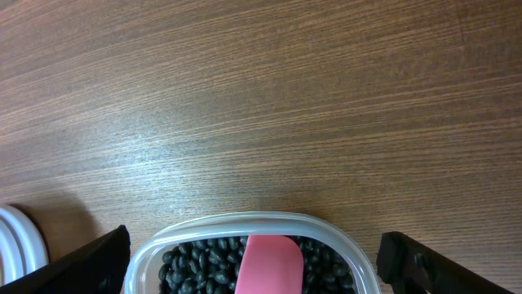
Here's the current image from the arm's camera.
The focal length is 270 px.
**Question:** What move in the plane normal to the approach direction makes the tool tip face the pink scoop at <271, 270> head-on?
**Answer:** 0.7cm right, then 5.2cm down

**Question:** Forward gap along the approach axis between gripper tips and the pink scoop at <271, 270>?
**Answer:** 3.3cm

